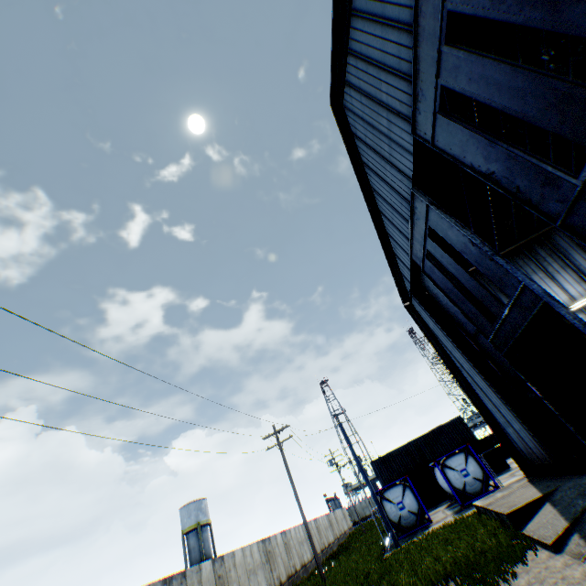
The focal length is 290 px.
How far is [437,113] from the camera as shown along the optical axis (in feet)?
27.9

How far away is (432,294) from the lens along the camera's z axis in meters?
17.0

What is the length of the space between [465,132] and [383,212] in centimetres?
847

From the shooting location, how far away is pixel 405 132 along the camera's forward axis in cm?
1066

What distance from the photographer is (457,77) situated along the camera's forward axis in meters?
7.24

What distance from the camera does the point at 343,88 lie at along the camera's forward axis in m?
13.2

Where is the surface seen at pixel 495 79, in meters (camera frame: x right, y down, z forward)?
(4.41, -4.65, 6.37)

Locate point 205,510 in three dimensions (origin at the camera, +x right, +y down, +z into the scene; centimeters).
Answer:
(-1329, 3305, 4453)

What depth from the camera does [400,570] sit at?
443 inches

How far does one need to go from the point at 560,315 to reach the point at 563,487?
6.94m

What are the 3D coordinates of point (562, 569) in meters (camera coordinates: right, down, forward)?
(6.41, 6.56, 6.96)

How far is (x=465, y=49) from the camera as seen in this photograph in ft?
22.0

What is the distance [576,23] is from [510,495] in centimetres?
1661

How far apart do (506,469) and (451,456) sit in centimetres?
1091

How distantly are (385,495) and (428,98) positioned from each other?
82.0ft

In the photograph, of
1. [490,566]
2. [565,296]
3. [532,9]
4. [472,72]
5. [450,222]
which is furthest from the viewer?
[565,296]

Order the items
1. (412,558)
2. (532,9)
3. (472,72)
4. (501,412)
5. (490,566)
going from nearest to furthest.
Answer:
(532,9) < (472,72) < (490,566) < (412,558) < (501,412)

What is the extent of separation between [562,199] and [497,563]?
10.1 meters

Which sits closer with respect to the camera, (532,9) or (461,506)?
(532,9)

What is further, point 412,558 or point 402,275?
point 402,275

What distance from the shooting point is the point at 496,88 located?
6.45 m

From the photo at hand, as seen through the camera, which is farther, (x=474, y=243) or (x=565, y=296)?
(x=565, y=296)

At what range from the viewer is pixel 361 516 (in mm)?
62844
